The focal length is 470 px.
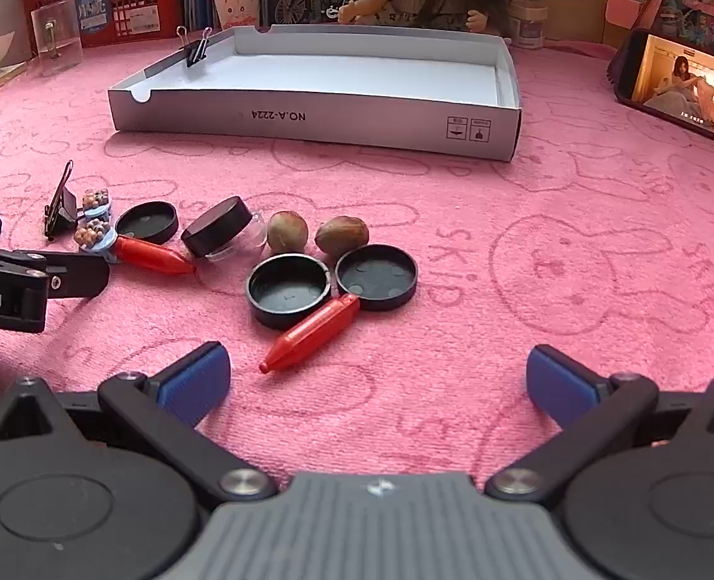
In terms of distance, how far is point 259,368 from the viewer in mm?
164

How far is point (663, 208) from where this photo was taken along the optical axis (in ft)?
0.761

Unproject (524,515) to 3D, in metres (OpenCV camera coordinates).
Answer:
(0.020, 0.029, 0.052)

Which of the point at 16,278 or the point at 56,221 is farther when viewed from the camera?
the point at 56,221

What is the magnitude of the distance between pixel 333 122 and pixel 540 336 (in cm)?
18.5

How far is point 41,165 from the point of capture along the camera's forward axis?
0.959 feet

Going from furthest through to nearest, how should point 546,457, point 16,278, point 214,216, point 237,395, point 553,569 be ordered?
point 214,216
point 237,395
point 16,278
point 546,457
point 553,569

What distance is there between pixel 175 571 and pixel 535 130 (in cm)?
33.9

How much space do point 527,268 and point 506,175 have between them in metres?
0.084

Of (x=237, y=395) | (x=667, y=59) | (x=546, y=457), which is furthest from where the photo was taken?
(x=667, y=59)

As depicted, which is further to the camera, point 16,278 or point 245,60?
point 245,60

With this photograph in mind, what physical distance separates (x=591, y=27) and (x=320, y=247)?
0.546 metres

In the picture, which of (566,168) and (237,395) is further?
(566,168)

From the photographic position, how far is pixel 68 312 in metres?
0.183

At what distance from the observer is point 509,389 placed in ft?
0.507

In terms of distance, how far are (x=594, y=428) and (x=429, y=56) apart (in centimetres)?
45.0

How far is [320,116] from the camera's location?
0.278 meters

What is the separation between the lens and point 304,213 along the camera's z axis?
236 mm

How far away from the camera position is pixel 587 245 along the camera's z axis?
0.691ft

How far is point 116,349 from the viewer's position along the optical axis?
17.0cm

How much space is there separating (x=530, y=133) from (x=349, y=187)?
0.150m

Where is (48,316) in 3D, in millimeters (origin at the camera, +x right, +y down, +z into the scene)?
(-140, 16, 181)

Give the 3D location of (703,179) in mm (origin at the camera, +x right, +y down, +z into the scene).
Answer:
(245, -71, 259)
